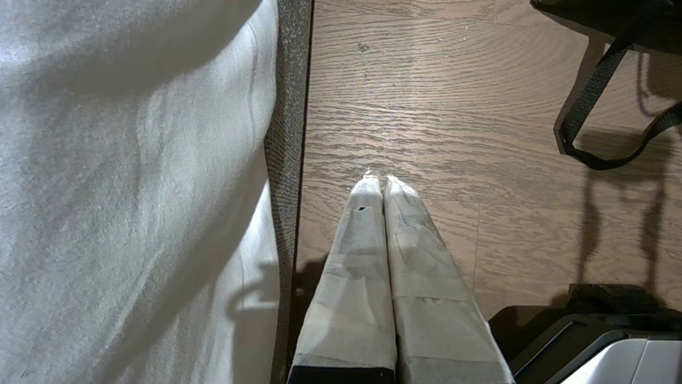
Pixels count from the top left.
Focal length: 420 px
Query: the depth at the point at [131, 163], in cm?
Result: ~14.3 cm.
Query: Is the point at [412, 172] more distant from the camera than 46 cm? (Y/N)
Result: Y.
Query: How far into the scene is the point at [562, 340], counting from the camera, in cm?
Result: ~42.2 cm.
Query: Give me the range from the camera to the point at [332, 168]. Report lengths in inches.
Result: ~24.4 in.
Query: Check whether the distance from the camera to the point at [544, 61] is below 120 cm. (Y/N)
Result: Y.
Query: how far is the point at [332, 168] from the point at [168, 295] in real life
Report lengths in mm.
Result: ~465 mm.
